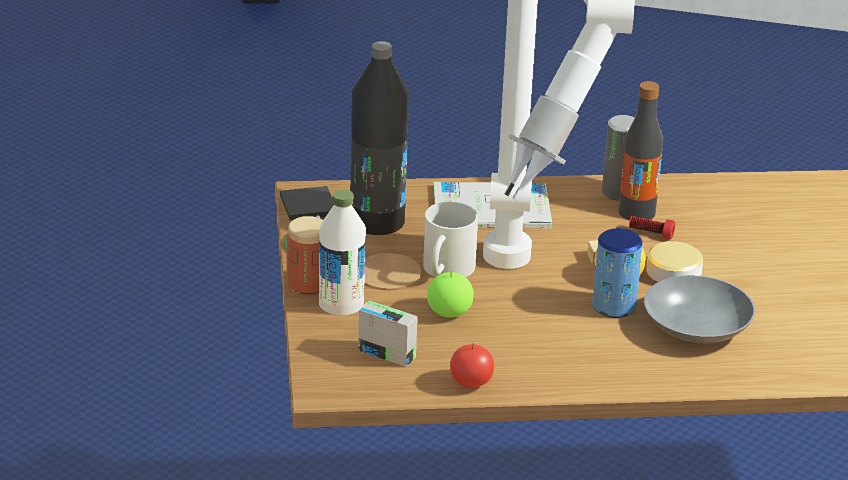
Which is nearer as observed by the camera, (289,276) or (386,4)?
(289,276)

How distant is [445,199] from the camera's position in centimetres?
352.0

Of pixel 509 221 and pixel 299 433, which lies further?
pixel 299 433

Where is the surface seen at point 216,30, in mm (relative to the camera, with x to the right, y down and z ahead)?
(-582, -587, 6111)

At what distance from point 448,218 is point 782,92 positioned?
2.731 meters

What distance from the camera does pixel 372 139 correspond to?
3.347 metres

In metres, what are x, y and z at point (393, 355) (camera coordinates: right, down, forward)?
(-0.044, 0.166, 3.135)

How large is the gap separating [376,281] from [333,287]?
115 mm

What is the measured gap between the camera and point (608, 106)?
5.805 m

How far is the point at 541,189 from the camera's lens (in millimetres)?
3557

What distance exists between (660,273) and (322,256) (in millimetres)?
526

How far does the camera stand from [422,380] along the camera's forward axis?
10.194 feet

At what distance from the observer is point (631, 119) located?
11.511 ft

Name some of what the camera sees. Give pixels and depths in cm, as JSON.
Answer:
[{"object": "bowl", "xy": [699, 308], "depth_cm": 328.2}, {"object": "box", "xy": [387, 333], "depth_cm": 312.1}]

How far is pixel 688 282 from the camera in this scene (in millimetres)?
3294

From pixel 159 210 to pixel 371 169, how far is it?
1.983m

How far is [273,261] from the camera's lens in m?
5.100
